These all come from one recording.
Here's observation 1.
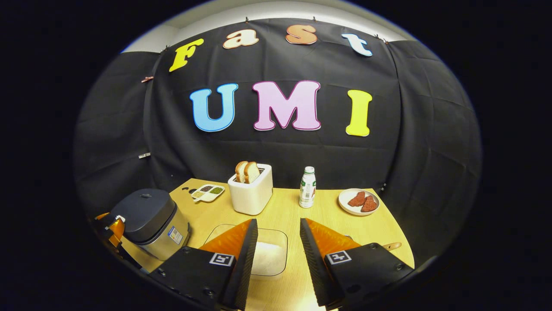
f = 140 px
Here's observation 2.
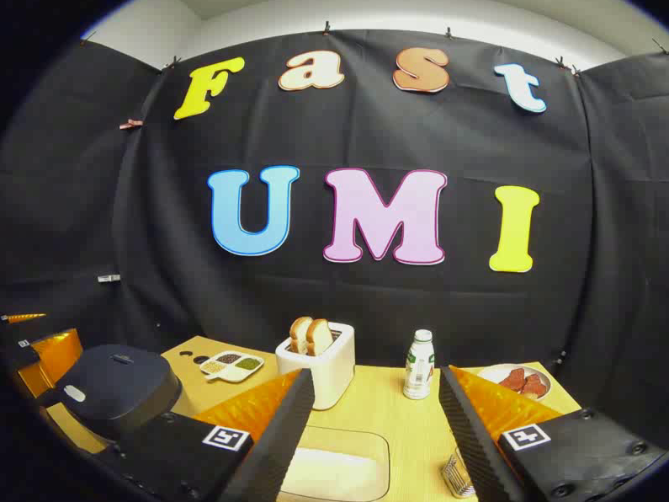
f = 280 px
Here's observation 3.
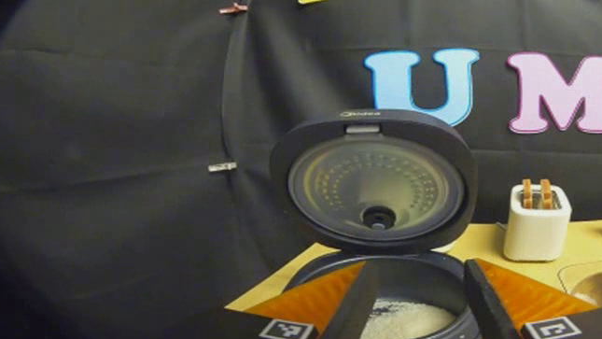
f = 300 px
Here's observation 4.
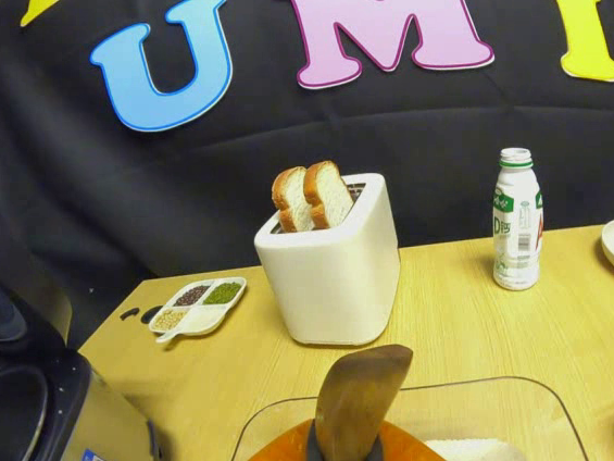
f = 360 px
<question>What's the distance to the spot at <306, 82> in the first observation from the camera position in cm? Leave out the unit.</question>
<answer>65.5</answer>
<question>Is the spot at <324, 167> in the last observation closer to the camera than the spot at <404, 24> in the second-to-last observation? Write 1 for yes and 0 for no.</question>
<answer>1</answer>
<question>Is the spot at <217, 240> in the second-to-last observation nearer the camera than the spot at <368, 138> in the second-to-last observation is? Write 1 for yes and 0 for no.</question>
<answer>0</answer>
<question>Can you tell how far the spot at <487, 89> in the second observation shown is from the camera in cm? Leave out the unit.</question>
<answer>71.9</answer>
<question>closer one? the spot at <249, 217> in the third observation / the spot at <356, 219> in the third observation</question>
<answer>spot at <356, 219> in the third observation</answer>
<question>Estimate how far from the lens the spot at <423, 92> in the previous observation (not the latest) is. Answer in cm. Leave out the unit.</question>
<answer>74.8</answer>
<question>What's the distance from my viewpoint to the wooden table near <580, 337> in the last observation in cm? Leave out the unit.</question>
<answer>28.2</answer>
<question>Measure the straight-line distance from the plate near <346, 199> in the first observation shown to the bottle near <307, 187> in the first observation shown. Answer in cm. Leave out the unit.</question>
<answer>23.5</answer>
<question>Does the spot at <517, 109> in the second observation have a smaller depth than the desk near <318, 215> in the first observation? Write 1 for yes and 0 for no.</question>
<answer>0</answer>
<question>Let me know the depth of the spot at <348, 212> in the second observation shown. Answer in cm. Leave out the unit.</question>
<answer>81.1</answer>
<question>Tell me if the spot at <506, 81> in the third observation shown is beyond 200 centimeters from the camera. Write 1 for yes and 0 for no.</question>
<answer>0</answer>
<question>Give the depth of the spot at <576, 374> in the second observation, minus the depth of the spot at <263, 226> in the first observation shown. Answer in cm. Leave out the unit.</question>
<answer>14.0</answer>
